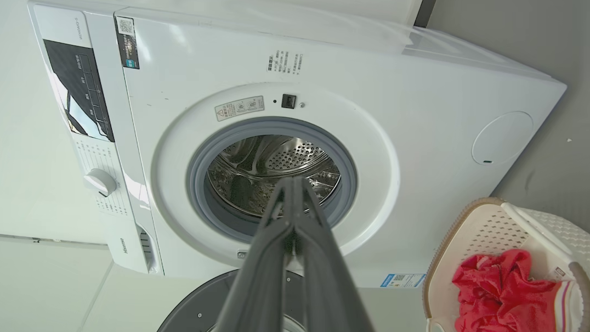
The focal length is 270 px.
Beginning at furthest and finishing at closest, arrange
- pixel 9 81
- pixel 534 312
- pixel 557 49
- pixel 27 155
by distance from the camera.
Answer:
pixel 27 155
pixel 9 81
pixel 557 49
pixel 534 312

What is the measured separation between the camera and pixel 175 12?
1.267 ft

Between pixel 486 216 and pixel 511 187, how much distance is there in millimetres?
143

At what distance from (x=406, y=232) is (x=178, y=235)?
52.0 centimetres

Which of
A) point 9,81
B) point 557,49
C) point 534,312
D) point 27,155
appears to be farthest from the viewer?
point 27,155

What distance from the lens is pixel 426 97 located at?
0.44 metres

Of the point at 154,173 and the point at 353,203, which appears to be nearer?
the point at 154,173

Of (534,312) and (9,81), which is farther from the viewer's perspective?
(9,81)

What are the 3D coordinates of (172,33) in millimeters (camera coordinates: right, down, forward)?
(-163, -175, 357)

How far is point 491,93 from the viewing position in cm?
44.1

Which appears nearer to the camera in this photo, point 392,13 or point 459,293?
point 459,293

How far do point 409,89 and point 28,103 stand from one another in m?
1.20

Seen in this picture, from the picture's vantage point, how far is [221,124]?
460 mm

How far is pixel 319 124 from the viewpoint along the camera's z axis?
0.47 metres

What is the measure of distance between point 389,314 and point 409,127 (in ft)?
2.72

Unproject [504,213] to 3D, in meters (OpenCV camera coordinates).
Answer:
(0.372, 0.085, 0.482)

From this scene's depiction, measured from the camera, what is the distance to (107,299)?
2.914ft

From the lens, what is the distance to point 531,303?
426 millimetres

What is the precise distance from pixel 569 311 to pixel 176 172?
681 mm

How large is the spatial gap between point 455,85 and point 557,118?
0.24 meters

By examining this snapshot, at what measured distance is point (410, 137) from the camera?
0.48 metres

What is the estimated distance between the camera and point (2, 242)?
1.03 metres

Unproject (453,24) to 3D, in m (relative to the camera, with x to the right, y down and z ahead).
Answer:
(0.460, -0.411, 0.794)
